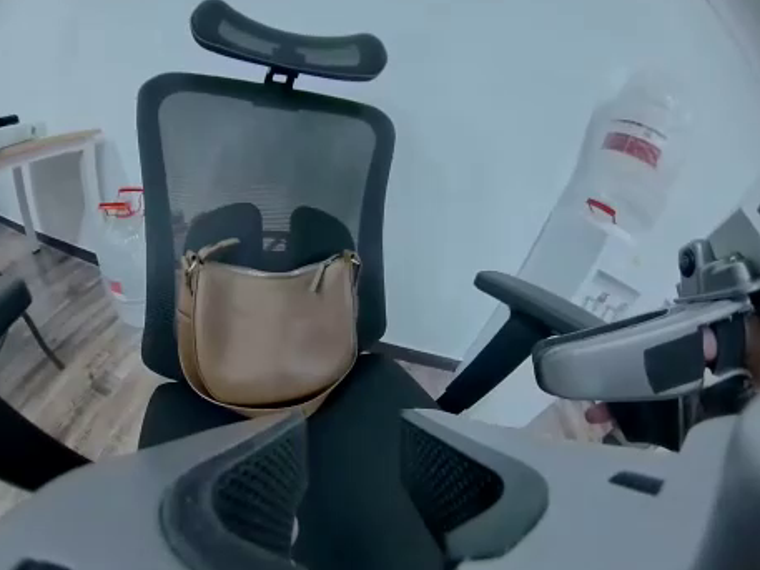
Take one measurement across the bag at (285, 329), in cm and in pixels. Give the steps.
Actual size ~ 27.9 cm
Endpoints: (177, 325), (355, 332)
Apparent size = sqrt((355 - 177)**2 + (332 - 325)**2) = 178 px
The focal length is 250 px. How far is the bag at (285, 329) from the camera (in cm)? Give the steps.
Depth = focal length * actual size / apparent size = 250 * 27.9 / 178 = 39.2 cm
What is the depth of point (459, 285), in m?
0.868
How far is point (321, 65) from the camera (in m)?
0.366
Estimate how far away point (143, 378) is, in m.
0.717
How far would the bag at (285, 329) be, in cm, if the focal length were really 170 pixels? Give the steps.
Depth = focal length * actual size / apparent size = 170 * 27.9 / 178 = 26.6 cm
